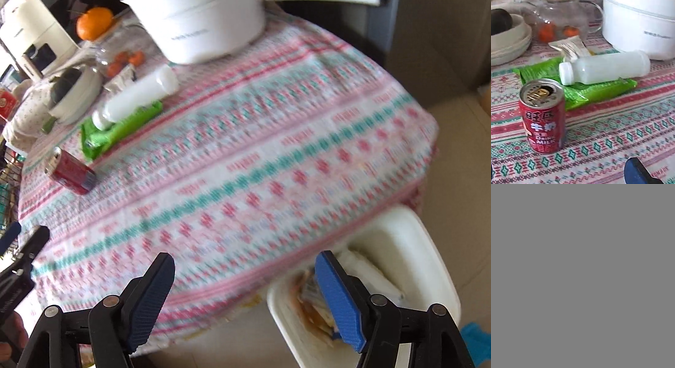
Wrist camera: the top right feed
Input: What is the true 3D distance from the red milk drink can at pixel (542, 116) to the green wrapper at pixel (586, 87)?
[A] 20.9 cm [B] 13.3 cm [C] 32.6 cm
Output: [B]
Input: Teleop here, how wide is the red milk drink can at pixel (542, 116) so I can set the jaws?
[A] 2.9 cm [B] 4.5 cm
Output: [B]
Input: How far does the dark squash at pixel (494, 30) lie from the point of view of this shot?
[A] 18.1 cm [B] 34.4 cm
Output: [B]
